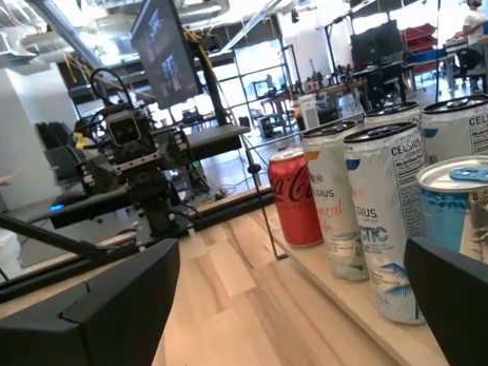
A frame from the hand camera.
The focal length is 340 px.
Q: What's the fingertip-to-target distance if the target is the red can at (289, 172)? Measure in cm. No need to be exact.
A: 31
Q: left or right to line up w/ the black-topped can at (460, 120)?
A: right
Q: Distance from the jaw tips to the black-topped can at (460, 120) along the approach axis? Measure in cm. No need to be exact.
A: 17
